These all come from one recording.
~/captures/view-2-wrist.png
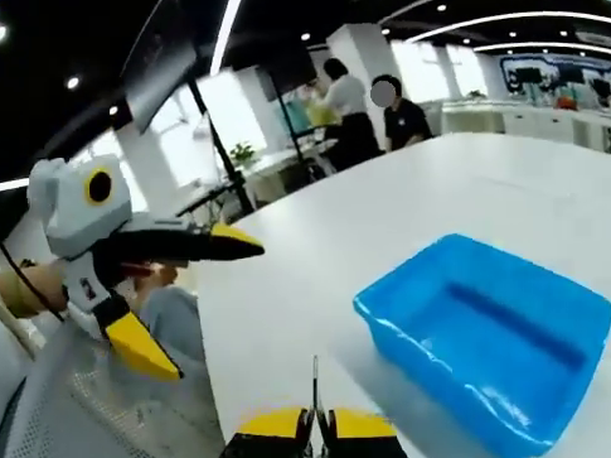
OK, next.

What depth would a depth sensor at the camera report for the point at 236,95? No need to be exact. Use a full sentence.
In camera coordinates, the point at 236,95 has a depth of 382 cm.
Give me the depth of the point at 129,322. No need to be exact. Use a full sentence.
Seen from the camera, the point at 129,322 lies at a depth of 12 cm.
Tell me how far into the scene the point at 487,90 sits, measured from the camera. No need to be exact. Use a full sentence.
Looking through the camera, the point at 487,90 is about 467 cm away.
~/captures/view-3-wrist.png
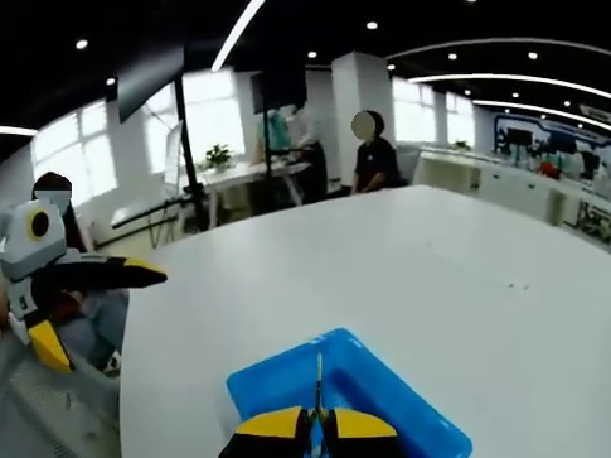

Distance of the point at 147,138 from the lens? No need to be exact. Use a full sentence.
From the lens, the point at 147,138 is about 338 cm away.
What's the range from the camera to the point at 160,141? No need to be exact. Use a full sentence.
Looking through the camera, the point at 160,141 is about 349 cm away.
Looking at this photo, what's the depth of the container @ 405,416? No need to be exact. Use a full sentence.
In camera coordinates, the container @ 405,416 has a depth of 16 cm.
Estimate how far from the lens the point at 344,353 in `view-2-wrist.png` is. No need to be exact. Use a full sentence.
The point at 344,353 in `view-2-wrist.png` is at a depth of 21 cm.
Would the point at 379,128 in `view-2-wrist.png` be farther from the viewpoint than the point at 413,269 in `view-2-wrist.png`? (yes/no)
yes
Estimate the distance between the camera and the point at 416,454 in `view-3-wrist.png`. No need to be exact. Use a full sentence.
The camera is separated from the point at 416,454 in `view-3-wrist.png` by 14 cm.
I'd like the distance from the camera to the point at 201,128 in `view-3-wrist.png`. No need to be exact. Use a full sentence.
Seen from the camera, the point at 201,128 in `view-3-wrist.png` lies at a depth of 372 cm.
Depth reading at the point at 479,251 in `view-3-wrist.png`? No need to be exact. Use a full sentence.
The point at 479,251 in `view-3-wrist.png` lies at roughly 48 cm from the camera.
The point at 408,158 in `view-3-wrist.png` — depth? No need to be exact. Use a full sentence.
The depth of the point at 408,158 in `view-3-wrist.png` is 200 cm.
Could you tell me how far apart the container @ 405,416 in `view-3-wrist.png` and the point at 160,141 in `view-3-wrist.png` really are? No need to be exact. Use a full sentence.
Between the container @ 405,416 in `view-3-wrist.png` and the point at 160,141 in `view-3-wrist.png`, the distance is 431 cm.
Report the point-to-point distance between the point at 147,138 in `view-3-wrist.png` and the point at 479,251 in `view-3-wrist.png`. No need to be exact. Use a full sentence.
The distance separating the point at 147,138 in `view-3-wrist.png` and the point at 479,251 in `view-3-wrist.png` is roughly 427 cm.
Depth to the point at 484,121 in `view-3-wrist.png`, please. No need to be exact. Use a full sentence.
The depth of the point at 484,121 in `view-3-wrist.png` is 531 cm.
